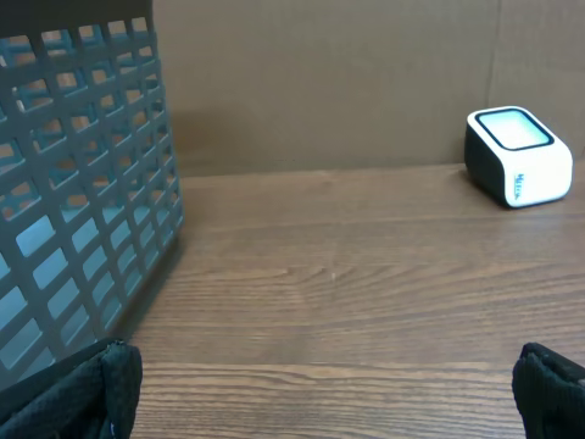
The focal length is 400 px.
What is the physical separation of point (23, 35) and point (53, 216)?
0.320 feet

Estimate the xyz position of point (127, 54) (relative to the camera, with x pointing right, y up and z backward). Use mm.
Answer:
(-135, 136, -335)

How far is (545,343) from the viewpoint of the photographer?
0.285m

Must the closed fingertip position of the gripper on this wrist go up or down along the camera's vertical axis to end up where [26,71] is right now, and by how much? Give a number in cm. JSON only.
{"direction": "up", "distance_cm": 11.3}

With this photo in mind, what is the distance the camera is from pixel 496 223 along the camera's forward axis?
43.1 centimetres

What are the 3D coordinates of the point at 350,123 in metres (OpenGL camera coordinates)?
(0.088, 0.145, -0.596)

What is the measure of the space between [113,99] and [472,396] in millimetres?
332

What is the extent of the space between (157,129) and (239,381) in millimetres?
231

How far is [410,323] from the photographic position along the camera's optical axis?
32.4cm

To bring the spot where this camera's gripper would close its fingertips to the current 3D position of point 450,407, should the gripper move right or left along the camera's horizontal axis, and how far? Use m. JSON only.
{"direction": "right", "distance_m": 0.098}

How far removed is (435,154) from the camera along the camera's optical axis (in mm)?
594

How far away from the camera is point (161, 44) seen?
592 mm

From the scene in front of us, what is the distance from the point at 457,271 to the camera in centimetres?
37.2

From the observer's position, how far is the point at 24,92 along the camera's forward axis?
232 mm

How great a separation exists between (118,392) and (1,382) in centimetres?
16.5

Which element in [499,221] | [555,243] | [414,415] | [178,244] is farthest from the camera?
[178,244]

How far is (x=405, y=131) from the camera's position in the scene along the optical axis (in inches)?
23.01

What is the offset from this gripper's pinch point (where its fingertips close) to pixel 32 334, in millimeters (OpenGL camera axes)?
(-151, -30, -136)

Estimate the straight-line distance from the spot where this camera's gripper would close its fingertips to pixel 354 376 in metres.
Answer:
0.213

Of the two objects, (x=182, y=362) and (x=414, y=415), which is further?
(x=182, y=362)

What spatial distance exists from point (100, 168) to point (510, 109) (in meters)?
0.481

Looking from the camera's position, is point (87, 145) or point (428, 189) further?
point (428, 189)

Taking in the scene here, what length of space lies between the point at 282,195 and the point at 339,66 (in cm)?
20.0

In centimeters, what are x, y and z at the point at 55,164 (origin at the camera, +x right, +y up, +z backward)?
(-13.8, 3.3, -24.1)

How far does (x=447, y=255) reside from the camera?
395mm

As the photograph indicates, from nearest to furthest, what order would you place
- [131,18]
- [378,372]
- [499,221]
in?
[378,372]
[131,18]
[499,221]

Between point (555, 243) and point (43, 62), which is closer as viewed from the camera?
point (43, 62)
